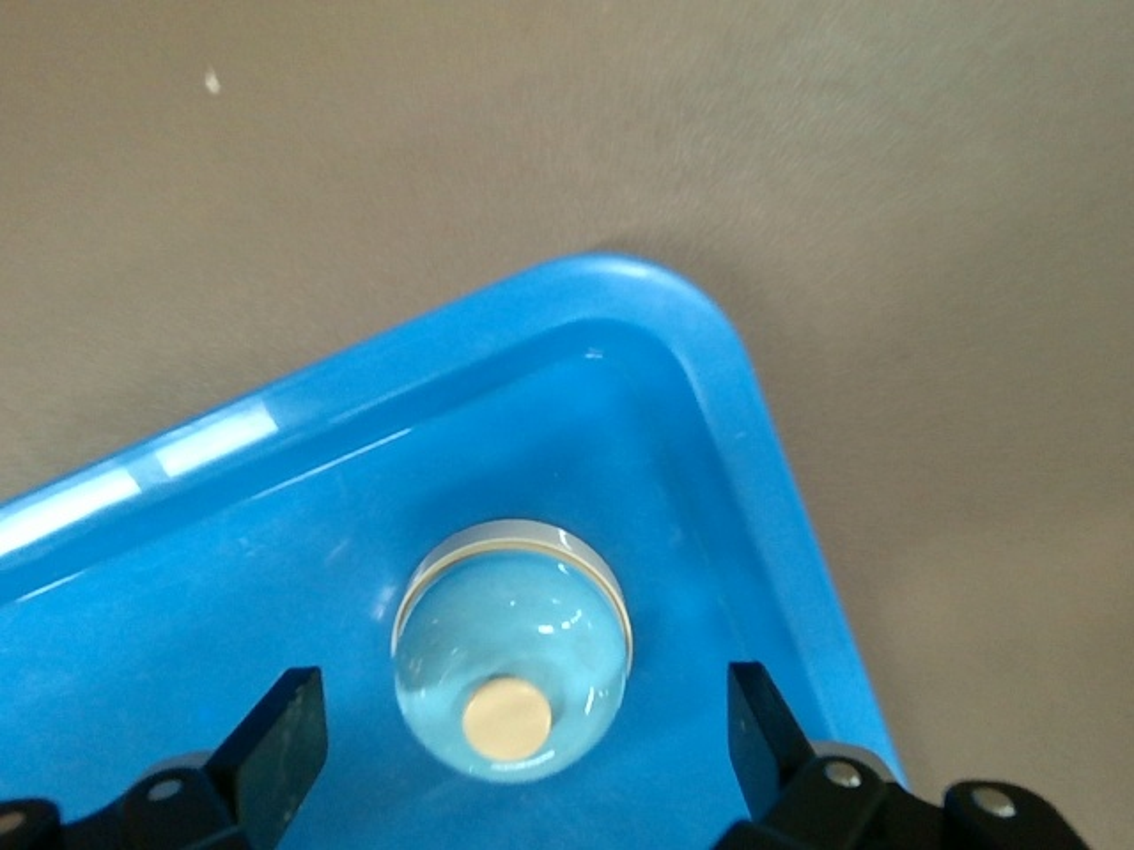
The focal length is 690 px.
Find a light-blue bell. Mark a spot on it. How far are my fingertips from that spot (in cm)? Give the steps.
Where the fingertips would meet: at (525, 677), depth ≈ 16.4 cm
Light-blue bell: at (511, 645), depth ≈ 15.7 cm
Ahead = object depth − fingertip depth = 15.7 − 16.4 = -0.7 cm
Right of the fingertips ≈ -0.3 cm
Down from the fingertips ≈ -1.0 cm
Straight-line distance = √(ahead² + right² + down²) = √((-0.7)² + (-0.3)² + (-1.0)²) = 1.3 cm
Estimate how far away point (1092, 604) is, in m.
0.204
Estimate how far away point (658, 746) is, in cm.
20.5
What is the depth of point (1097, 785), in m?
0.217
